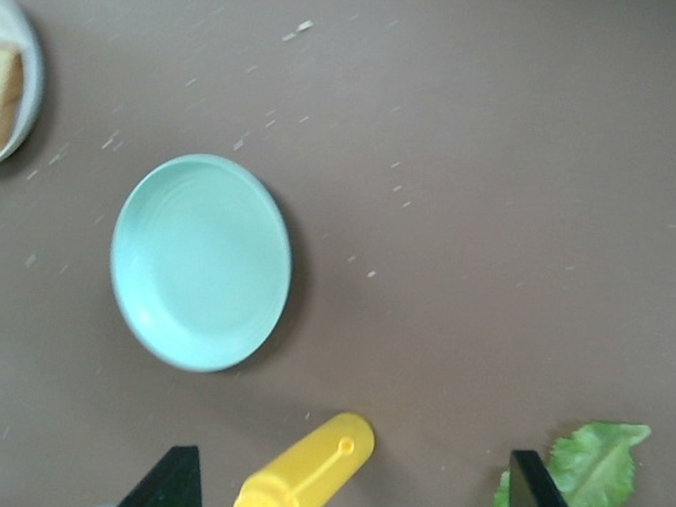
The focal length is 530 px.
remaining fingertip advance to the blue plate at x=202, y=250 (mm):
351
claw alignment to the blue plate (mm):
left: 171 / up: 39
fingertips to the yellow squeeze bottle (mm):
204
